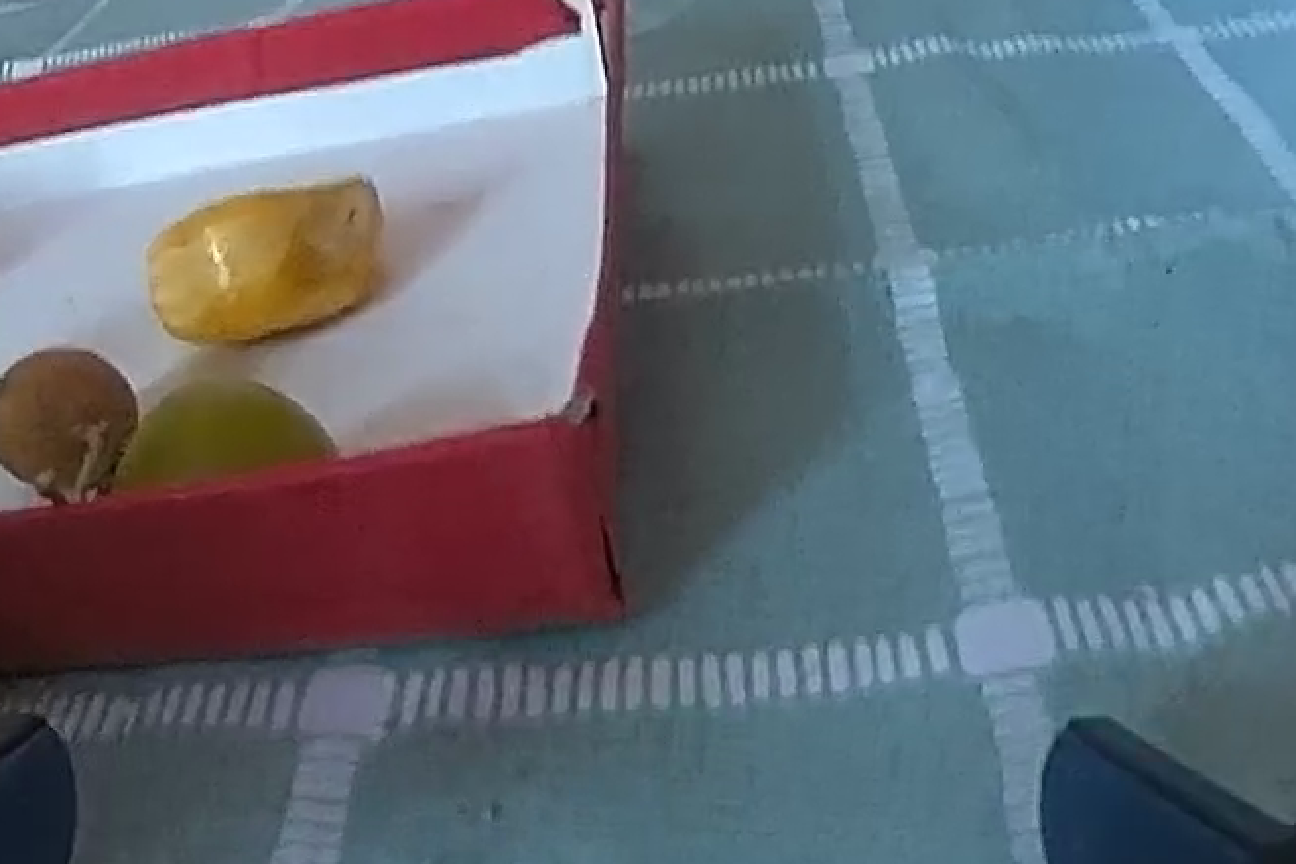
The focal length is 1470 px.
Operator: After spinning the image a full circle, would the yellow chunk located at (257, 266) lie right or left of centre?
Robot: Left
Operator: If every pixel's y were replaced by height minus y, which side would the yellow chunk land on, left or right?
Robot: Left
